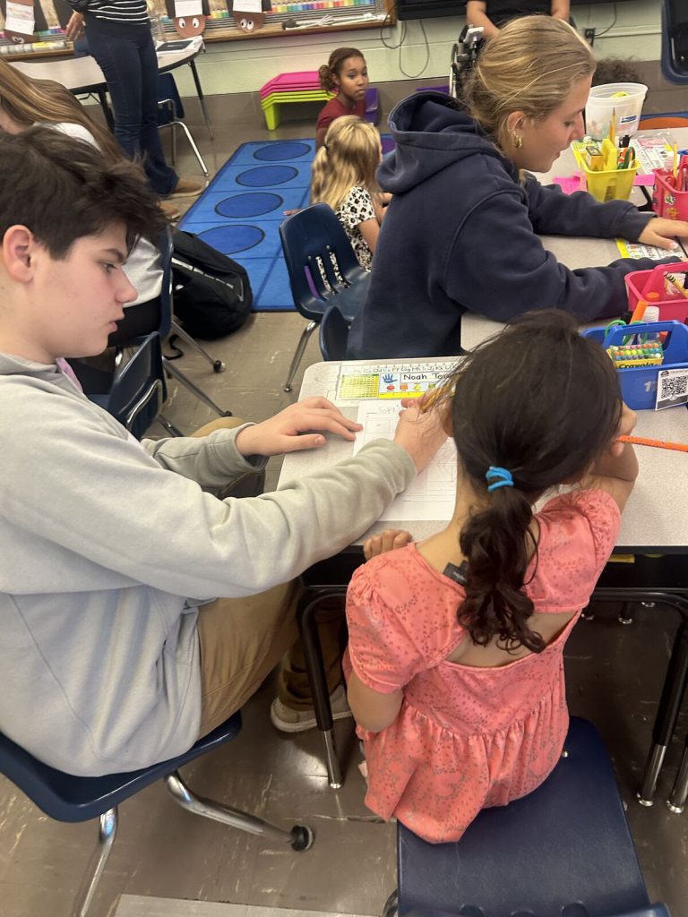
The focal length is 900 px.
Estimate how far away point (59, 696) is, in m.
1.490
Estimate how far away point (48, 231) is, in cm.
145.6
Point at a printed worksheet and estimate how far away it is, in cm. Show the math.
Position in the image: (425, 484)
Endpoints: (365, 402), (447, 521)
Span in pixels = √((447 − 365)² + (521 − 402)²) = 145 px
Real span ≈ 26.7 cm
Depth = focal length × real span / span in pixels = 900 × 26.7 / 145 = 165.7 cm
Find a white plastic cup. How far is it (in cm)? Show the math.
Position in the image: (614, 107)
Endpoints: (585, 130), (646, 86)
Span in pixels = √((646 − 585)² + (130 − 86)²) = 75 px
Real span ≈ 21.1 cm
Depth = focal length × real span / span in pixels = 900 × 21.1 / 75 = 253.2 cm
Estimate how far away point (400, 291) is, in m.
2.081
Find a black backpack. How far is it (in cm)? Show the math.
Position in the image: (207, 289)
Endpoints: (180, 229), (227, 334)
Span in pixels = √((227 − 180)² + (334 − 229)²) = 115 px
Real span ≈ 42.8 cm
Depth = focal length × real span / span in pixels = 900 × 42.8 / 115 = 335.0 cm
